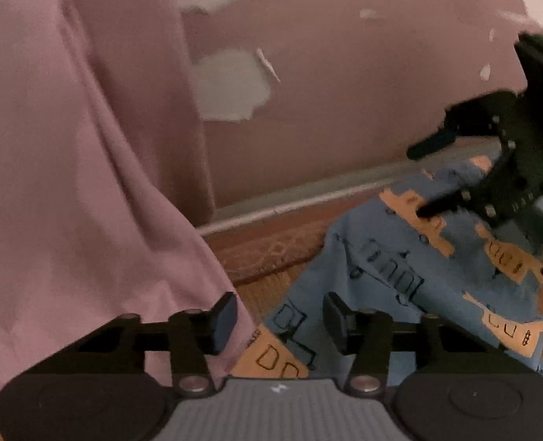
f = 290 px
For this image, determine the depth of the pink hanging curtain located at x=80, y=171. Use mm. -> 110
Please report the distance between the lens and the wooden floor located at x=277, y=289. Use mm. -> 167
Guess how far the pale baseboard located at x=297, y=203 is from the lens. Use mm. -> 220
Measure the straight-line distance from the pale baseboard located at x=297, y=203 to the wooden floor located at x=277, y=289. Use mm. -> 77
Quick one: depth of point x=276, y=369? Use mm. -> 132
